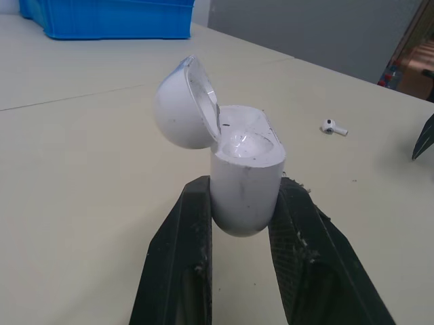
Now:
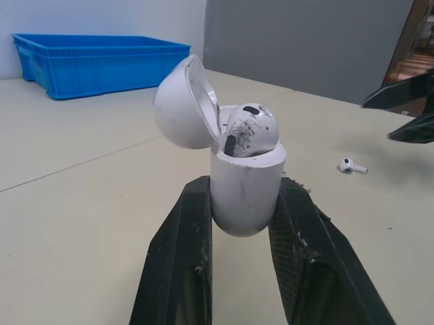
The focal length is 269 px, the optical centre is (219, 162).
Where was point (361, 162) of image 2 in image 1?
[344, 126]
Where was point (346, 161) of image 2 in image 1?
[329, 122]
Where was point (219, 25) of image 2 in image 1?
out of view
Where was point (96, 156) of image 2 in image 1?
[88, 93]
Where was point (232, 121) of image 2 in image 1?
moved
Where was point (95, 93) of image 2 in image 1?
[93, 38]
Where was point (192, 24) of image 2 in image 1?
out of view
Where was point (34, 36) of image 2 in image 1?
out of view
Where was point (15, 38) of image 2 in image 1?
out of view
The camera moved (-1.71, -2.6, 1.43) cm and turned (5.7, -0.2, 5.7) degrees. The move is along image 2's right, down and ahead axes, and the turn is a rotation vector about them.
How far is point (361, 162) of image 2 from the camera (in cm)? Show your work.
In image 1: (344, 126)
Lens distortion: small
With the camera's turn undone = (344, 126) rotated by (-5.7, 0.2, -5.7) degrees = (341, 141)
Disparity in y = 141 - 162 = -21 px
Pixels from centre = 141 - 162 = -21 px
Depth = (focal length · move down - pixels from centre · move ahead) / disparity = (269 · (-2.6) - (-21) · 1.43) / (-21) = (-699.4 - (-30.03)) / (-21) = -669.37 / (-21) = 31.9 cm
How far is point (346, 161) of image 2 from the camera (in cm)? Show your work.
In image 1: (329, 122)
Lens distortion: small
With the camera's turn undone = (329, 122) rotated by (-5.7, 0.2, -5.7) degrees = (326, 138)
Disparity in y = 138 - 161 = -23 px
Pixels from centre = 138 - 162 = -24 px
Depth = (focal length · move down - pixels from centre · move ahead) / disparity = (269 · (-2.6) - (-24) · 1.43) / (-23) = (-699.4 - (-34.32)) / (-23) = -665.08 / (-23) = 28.9 cm
